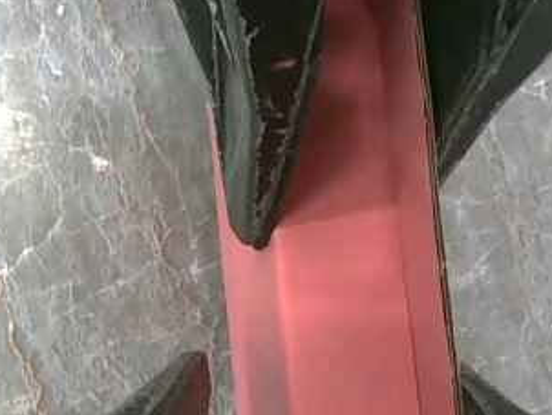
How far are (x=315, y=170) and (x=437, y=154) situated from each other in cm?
2.2

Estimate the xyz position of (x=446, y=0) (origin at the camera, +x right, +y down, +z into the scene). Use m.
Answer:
(0.026, -0.032, 0.112)

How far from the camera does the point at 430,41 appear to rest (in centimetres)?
11.8

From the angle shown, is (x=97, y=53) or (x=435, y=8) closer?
(x=435, y=8)

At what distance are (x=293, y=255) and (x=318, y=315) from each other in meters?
0.012

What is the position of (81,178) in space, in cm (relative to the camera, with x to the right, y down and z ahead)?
(-5.5, -0.8, 21.0)

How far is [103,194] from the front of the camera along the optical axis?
0.692ft

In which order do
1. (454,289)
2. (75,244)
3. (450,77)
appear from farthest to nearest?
(454,289)
(75,244)
(450,77)

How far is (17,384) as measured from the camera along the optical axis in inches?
7.62

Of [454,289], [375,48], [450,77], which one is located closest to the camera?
[450,77]

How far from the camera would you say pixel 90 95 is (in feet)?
0.706

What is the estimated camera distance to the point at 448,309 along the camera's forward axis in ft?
0.360

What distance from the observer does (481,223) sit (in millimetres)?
250

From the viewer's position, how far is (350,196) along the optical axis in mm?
129

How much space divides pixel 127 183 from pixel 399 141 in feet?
0.360

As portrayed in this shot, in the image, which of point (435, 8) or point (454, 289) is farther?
point (454, 289)

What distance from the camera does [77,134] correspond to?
212mm

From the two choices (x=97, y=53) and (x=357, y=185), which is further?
(x=97, y=53)

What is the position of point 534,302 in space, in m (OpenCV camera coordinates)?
(0.094, 0.034, 0.251)

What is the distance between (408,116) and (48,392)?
13.1cm

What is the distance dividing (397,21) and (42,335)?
0.131m

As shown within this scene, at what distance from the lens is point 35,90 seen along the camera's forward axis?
0.690 feet

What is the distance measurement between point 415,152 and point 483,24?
23 millimetres
